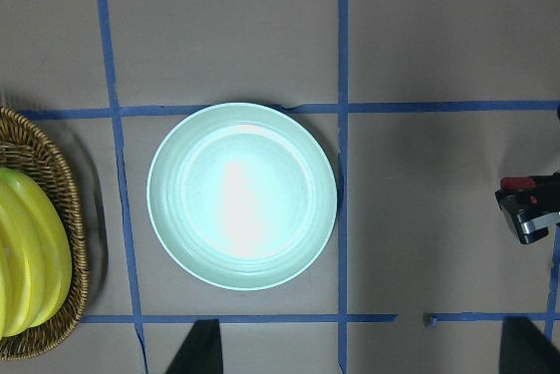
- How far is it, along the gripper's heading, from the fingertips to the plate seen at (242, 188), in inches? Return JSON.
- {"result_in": 13.4}
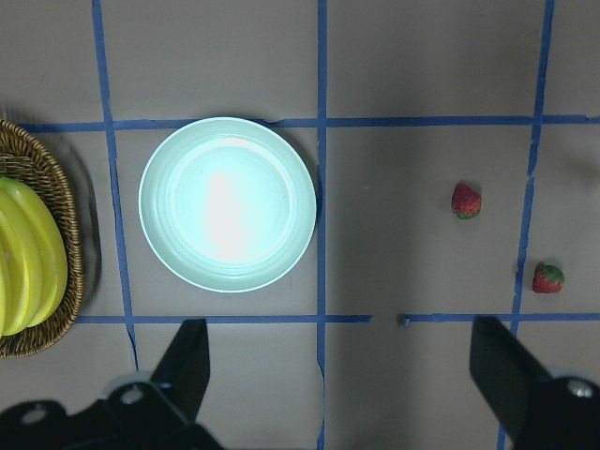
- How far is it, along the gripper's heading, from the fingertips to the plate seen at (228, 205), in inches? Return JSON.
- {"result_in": 13.5}
